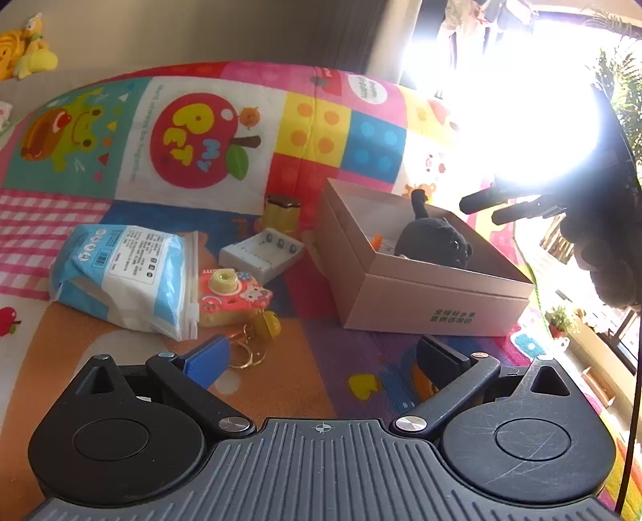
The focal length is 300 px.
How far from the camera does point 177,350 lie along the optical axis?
16.9 cm

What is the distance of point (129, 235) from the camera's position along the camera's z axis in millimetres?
178

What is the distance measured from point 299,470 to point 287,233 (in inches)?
11.58

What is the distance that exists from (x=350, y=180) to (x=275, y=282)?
0.239 meters

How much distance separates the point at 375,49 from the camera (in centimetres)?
56.9

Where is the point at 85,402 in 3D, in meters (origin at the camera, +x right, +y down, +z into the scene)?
(-0.061, 0.035, 0.053)

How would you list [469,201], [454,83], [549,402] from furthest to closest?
[454,83] → [469,201] → [549,402]

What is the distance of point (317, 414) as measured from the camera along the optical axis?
0.523ft

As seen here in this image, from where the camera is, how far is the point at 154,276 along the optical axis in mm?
164

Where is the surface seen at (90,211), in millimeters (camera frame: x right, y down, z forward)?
(-272, -64, 272)

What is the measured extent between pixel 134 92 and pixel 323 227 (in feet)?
1.061

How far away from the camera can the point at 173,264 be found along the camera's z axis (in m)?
0.185

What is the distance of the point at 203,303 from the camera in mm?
187

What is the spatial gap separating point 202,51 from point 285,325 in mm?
1178

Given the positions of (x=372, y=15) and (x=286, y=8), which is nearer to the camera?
(x=372, y=15)

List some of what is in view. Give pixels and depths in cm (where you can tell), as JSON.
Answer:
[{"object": "black plush cat", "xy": [435, 241]}, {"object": "yellow bell", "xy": [269, 324], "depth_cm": 19.2}, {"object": "open cardboard box", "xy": [433, 305], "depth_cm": 23.3}, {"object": "yellow box", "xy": [281, 213], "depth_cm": 31.9}, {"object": "white battery charger", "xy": [261, 257], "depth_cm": 26.9}, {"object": "tissue pack", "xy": [120, 277], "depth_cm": 15.1}]

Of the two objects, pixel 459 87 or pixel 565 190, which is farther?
pixel 459 87

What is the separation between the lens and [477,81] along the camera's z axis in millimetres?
2089
